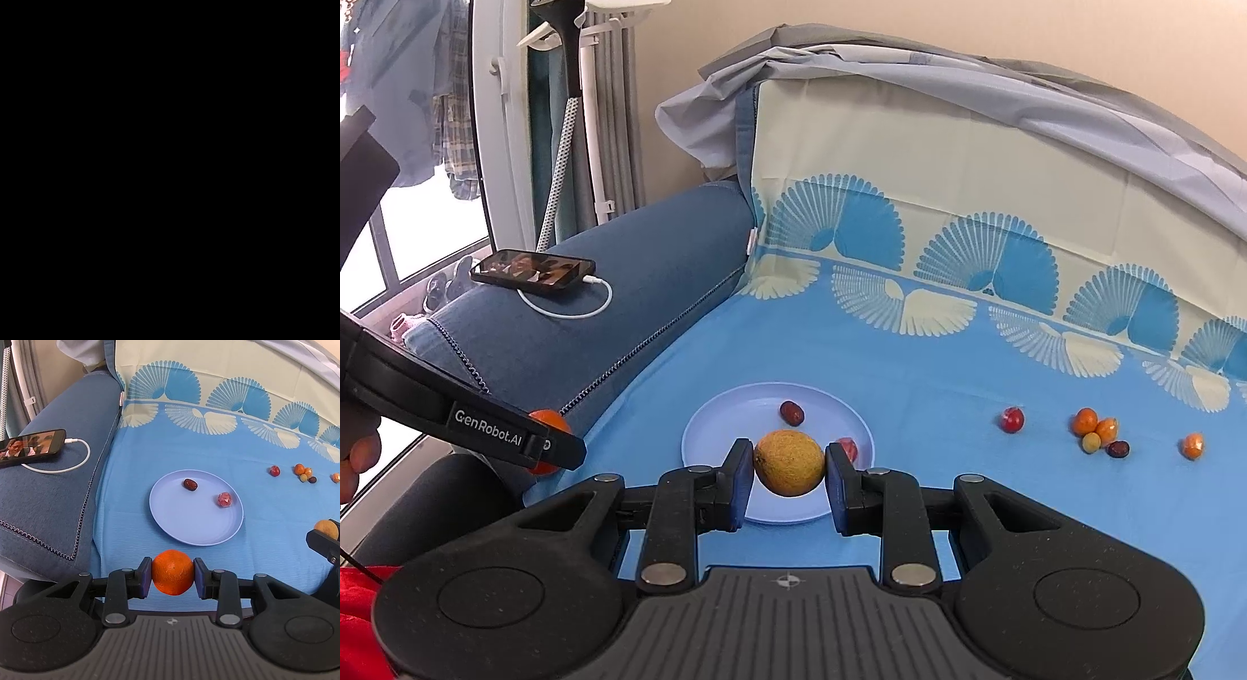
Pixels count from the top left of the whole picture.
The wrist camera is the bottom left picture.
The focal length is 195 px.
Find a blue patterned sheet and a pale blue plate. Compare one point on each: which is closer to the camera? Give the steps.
Blue patterned sheet: at (257, 507), depth ≈ 43.3 cm
Pale blue plate: at (179, 520), depth ≈ 38.8 cm
Compare the depths: 38.8 < 43.3
Answer: pale blue plate
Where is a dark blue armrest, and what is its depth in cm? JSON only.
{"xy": [43, 502], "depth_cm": 23.0}
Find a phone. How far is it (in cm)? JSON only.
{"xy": [24, 449], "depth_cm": 23.6}
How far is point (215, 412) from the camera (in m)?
0.652
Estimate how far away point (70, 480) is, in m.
0.288
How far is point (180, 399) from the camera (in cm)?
61.9
